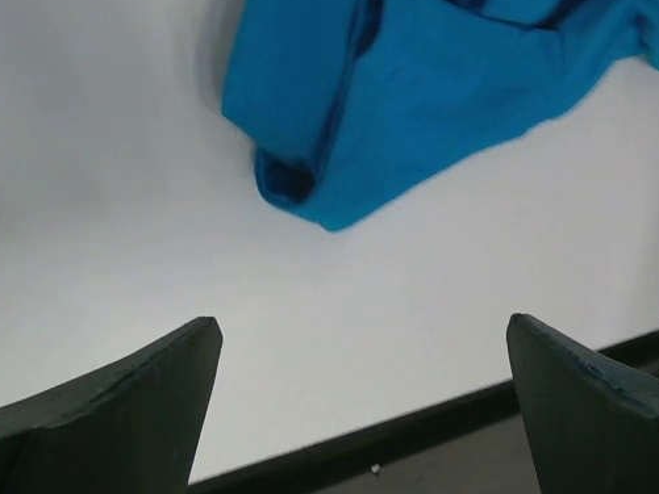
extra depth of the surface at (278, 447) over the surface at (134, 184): 78 millimetres
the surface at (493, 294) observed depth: 286 millimetres
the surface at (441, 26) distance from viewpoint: 193 millimetres
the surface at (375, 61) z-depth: 185 millimetres
